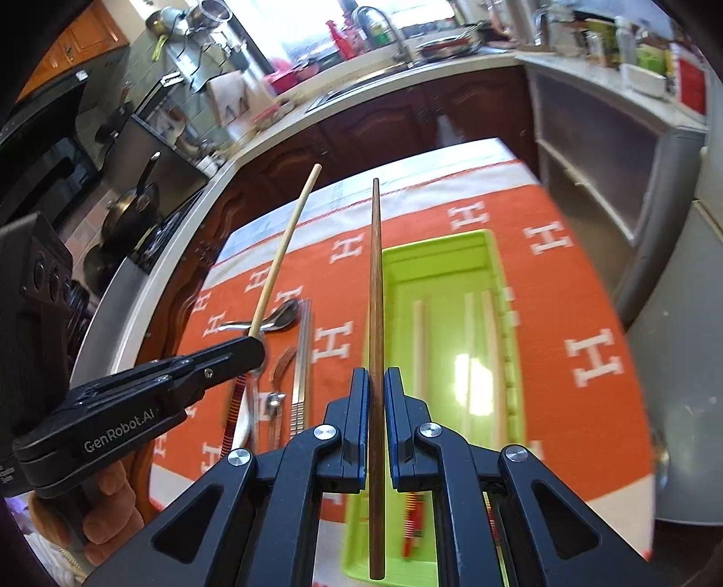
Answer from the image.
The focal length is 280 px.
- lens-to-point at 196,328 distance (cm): 46
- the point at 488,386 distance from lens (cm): 21
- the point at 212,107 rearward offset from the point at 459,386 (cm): 53
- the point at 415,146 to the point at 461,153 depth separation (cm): 42
